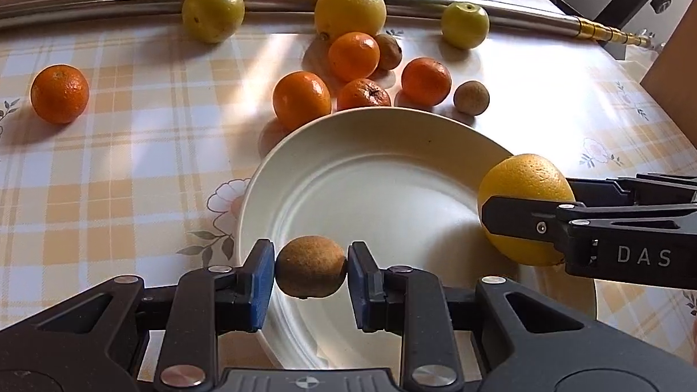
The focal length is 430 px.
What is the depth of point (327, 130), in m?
0.24
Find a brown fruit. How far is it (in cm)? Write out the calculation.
Position in the image: (311, 266)
Opposite edges: (310, 236), (310, 297)
Size in pixels = 297 - 236 = 61 px
Real size: about 2.1 cm
Depth = focal length * real size / size in pixels = 430 * 2.1 / 61 = 14.8 cm
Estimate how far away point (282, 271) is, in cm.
14.2
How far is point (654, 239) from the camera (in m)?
0.11
